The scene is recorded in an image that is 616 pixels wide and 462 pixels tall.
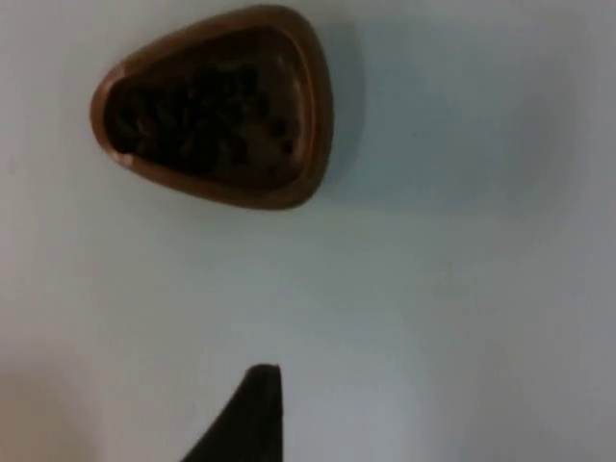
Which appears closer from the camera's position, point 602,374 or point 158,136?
point 158,136

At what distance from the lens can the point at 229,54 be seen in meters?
0.234

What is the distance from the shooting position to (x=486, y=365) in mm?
257

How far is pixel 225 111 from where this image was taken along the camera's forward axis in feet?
0.779

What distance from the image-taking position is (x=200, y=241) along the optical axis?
10.08 inches

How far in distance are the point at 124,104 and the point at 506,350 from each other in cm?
19.0

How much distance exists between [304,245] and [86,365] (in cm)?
11.0

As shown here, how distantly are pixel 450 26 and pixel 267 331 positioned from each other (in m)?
0.152

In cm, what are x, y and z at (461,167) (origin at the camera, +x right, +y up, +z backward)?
(6.6, 3.4, -25.2)

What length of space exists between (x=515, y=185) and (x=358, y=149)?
68mm

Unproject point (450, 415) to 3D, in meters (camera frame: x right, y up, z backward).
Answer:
(0.063, -0.074, -0.259)

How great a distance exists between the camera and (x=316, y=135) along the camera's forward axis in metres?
0.226

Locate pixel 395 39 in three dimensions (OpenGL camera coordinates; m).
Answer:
(0.037, 0.088, -0.249)

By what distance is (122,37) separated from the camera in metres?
0.251

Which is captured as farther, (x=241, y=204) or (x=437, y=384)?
(x=437, y=384)

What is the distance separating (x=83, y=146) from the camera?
25.4cm

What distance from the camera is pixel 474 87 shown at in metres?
0.249

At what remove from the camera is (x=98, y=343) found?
0.853 feet

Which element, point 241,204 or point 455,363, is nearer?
point 241,204

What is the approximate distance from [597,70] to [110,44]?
0.205m

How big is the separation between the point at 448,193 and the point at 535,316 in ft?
0.214
